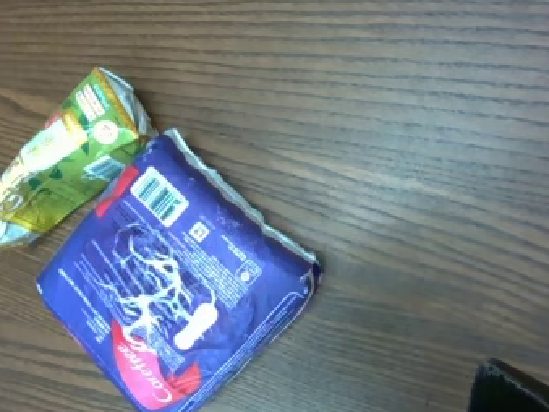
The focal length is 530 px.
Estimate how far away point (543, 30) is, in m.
0.285
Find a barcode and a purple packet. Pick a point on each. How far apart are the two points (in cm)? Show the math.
Barcode: pixel (164, 201), depth ≈ 29.0 cm
Purple packet: pixel (175, 284), depth ≈ 28.3 cm
Offset in the image plane ≈ 4.5 cm
Depth offset = 29.0 − 28.3 = 0.7 cm
Straight-line distance = √(offset in the image plane² + depth offset²) = √(4.5² + 0.7²) = 4.6 cm
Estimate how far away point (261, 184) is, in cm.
33.2
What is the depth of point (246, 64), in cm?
33.8
